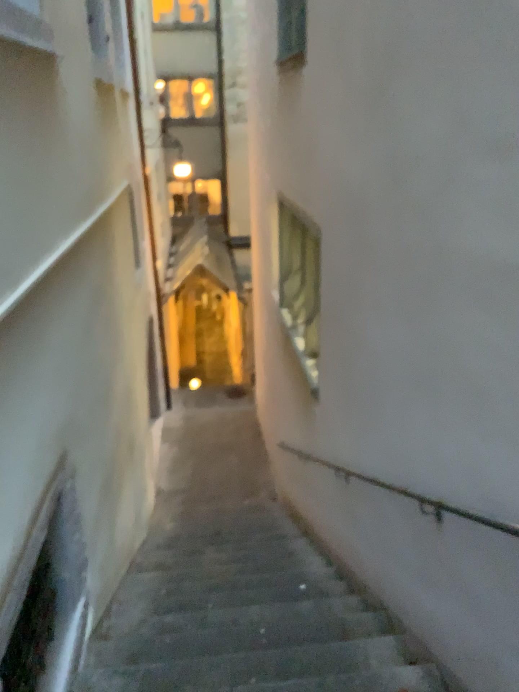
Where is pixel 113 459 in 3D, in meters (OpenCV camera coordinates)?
(-1.01, 0.85, 4.09)

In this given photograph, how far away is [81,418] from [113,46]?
3447 mm

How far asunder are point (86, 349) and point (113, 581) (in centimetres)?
186

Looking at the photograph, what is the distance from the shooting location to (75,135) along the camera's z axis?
3.42m

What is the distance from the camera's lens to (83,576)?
119 inches

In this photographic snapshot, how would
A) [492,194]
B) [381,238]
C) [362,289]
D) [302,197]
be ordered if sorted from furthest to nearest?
1. [302,197]
2. [362,289]
3. [381,238]
4. [492,194]

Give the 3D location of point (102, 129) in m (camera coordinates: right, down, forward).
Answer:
(-1.16, -1.56, 4.38)

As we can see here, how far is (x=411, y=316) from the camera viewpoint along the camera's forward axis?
2592 mm

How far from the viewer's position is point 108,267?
14.0ft

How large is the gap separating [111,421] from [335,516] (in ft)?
5.75

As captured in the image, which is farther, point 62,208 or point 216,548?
point 216,548

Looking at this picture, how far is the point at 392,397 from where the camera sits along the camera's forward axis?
294 cm

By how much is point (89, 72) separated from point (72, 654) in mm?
3581

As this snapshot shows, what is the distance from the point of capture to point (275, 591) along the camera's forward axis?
383 centimetres

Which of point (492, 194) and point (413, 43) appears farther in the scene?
point (413, 43)

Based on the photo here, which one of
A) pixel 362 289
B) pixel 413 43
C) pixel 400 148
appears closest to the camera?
pixel 413 43

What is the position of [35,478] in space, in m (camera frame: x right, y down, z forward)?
(-0.87, 0.55, 2.29)

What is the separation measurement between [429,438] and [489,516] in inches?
21.1

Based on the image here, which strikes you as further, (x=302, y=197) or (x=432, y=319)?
(x=302, y=197)

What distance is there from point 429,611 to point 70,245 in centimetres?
244

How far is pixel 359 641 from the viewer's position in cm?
302

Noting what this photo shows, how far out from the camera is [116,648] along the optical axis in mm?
3076

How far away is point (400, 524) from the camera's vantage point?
9.57ft
